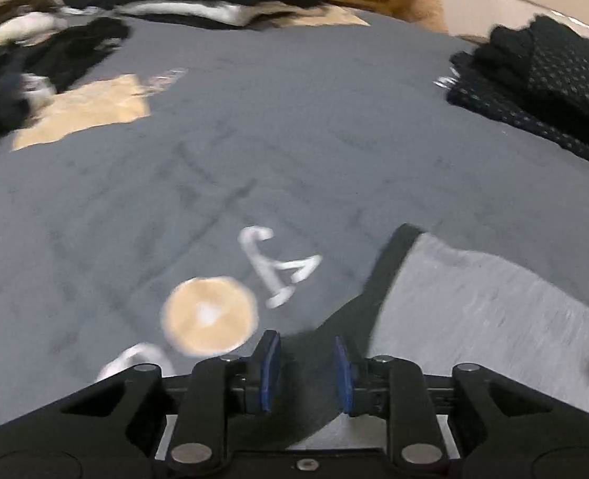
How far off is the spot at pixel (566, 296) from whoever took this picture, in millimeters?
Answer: 198
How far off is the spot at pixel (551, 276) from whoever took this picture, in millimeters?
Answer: 260
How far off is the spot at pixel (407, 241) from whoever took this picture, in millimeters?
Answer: 239
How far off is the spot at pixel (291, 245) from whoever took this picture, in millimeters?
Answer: 286
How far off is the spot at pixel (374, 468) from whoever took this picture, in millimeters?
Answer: 58
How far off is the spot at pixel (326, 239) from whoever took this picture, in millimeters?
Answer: 291
